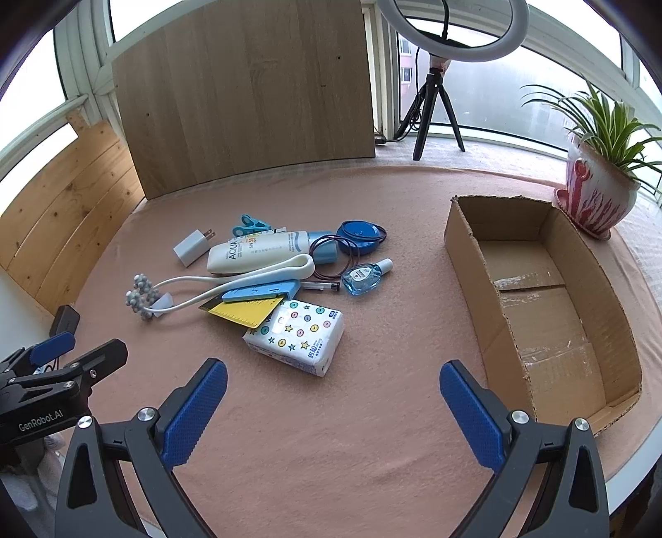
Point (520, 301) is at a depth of 21.8 cm.
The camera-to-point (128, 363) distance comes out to 22.7 cm.
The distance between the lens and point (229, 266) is 25.1 cm.
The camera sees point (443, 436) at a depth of 16.2 cm.
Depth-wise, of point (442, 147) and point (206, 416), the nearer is point (206, 416).
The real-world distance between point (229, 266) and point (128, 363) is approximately 18.2 cm.
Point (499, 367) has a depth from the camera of 16.0 cm.
